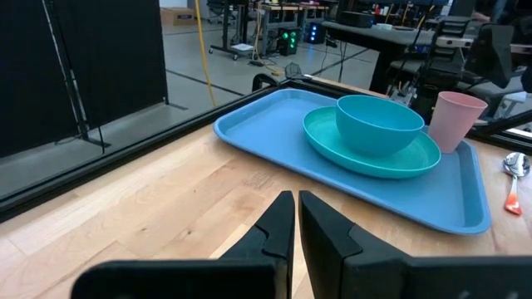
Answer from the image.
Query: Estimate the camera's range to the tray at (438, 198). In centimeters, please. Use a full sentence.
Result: Looking through the camera, the tray at (438, 198) is about 40.4cm away.
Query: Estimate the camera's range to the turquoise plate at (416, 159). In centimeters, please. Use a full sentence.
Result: Looking through the camera, the turquoise plate at (416, 159) is about 47.7cm away.
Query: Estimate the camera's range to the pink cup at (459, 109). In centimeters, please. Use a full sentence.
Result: Looking through the camera, the pink cup at (459, 109) is about 48.4cm away.
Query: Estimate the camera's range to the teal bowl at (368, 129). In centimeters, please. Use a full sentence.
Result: Looking through the camera, the teal bowl at (368, 129) is about 41.8cm away.
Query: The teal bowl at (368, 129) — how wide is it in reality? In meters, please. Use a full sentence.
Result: Measured across, the teal bowl at (368, 129) comes to 0.137m.
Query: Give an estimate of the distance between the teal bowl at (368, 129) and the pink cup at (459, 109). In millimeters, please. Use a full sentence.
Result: The distance of the teal bowl at (368, 129) from the pink cup at (459, 109) is about 206mm.
